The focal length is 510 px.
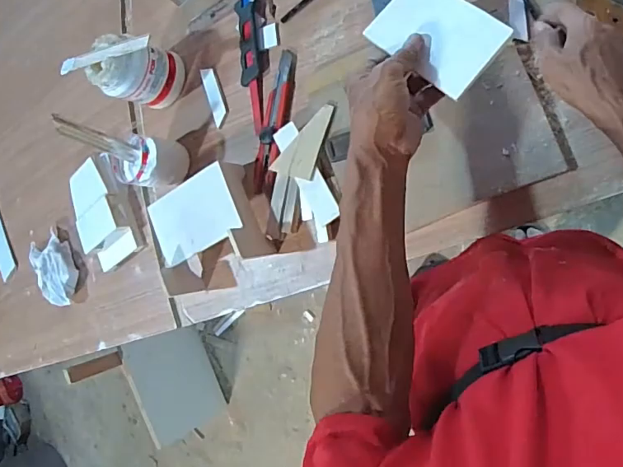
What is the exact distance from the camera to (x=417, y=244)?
545 millimetres

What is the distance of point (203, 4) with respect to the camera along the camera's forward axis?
26.17 inches

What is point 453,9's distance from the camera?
0.42 meters

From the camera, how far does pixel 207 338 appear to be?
1615 mm

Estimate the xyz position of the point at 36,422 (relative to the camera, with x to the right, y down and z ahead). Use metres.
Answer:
(-1.434, 0.900, 2.127)

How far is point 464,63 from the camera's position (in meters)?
0.41

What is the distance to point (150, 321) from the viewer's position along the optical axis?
0.72 m

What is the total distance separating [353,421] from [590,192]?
33.8 centimetres

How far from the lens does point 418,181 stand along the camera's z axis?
537 millimetres

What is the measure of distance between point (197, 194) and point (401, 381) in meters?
0.33

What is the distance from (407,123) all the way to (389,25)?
0.387 feet

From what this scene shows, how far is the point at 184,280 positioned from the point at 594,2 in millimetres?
575

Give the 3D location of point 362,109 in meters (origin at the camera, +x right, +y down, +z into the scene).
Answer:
(0.039, -0.100, 0.403)

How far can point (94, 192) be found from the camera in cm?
69.3

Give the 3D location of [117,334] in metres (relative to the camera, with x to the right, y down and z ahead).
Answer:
(-0.318, 0.157, 0.761)

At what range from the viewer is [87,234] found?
0.71 m
